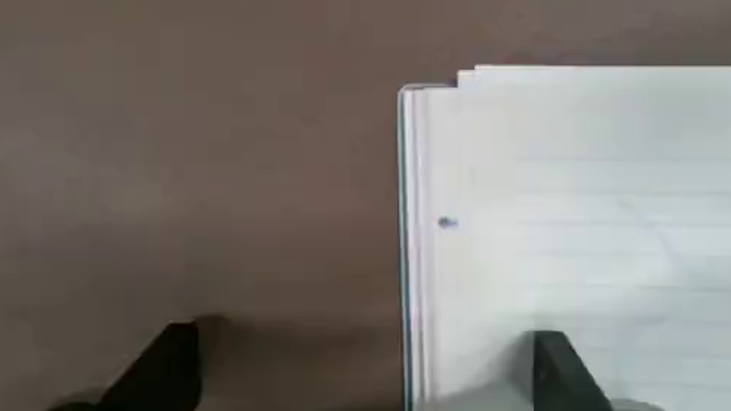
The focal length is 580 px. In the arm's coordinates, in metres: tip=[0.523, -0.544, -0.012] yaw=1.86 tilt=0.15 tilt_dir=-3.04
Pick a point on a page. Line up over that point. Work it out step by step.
Page: at (650, 215)
Spot straight below the gripper: (369, 335)
Gap right in the picture ≈ 0.070 m
Gap up in the picture ≈ 0.035 m
Picture right, in the arm's axes = (cos(yaw), sin(yaw)) = (cos(1.86), sin(1.86)) = (-0.285, 0.958)
Picture up, in the arm's axes = (-sin(yaw), cos(yaw)) = (-0.958, -0.285)
Move = gap right × picture right + gap up × picture up = 0.070 × (-0.285, 0.958) + 0.035 × (-0.958, -0.285) = (-0.053, 0.057) m
New position = tip + move = (0.523, -0.544) + (-0.053, 0.057) = (0.470, -0.487) m
Distance to move = √((-0.053)² + 0.057²) = 0.078 m
Lined up to begin with (within 0.02 m)? 0.078 ≥ 0.02, so no
